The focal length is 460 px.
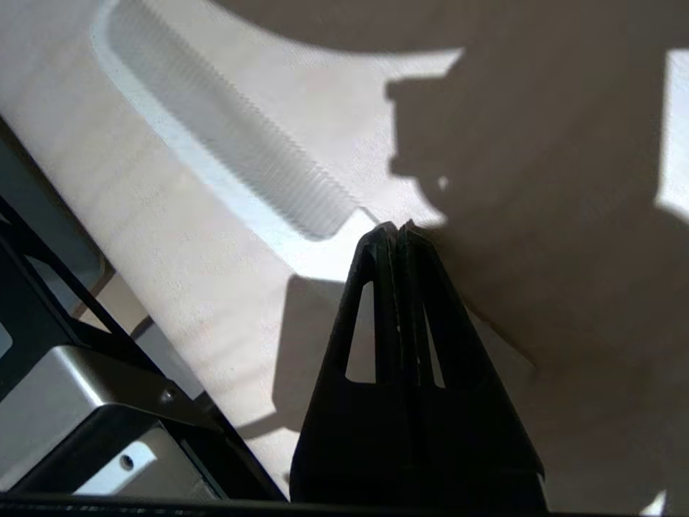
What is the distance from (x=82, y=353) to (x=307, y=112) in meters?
0.27

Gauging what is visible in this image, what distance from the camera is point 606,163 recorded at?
0.10m

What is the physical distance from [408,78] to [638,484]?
0.12 m

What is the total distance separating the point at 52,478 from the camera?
32.8 centimetres

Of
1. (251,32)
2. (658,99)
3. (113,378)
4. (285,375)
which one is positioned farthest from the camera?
(113,378)

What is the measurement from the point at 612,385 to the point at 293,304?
0.09 m

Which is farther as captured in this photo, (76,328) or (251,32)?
(76,328)

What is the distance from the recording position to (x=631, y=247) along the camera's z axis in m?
0.10

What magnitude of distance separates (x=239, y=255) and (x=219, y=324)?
26mm

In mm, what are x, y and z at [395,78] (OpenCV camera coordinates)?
(12, -44, 114)

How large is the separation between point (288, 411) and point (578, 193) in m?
0.10

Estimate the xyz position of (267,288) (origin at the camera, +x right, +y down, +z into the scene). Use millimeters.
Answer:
(-23, 9, 141)

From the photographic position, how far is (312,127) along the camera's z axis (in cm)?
12.4

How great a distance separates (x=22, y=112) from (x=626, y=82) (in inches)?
7.62

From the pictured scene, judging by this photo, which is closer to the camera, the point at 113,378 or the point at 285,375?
the point at 285,375

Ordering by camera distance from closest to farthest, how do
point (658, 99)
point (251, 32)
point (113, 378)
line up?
1. point (658, 99)
2. point (251, 32)
3. point (113, 378)

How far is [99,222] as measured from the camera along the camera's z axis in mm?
166

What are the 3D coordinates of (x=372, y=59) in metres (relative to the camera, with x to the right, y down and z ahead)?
(0.007, -0.049, 0.114)

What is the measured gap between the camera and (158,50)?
0.455 feet

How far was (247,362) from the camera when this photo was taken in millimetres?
151

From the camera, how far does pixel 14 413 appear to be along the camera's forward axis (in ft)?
1.05

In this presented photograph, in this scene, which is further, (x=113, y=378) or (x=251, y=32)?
(x=113, y=378)

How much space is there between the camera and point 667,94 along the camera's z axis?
9.6cm
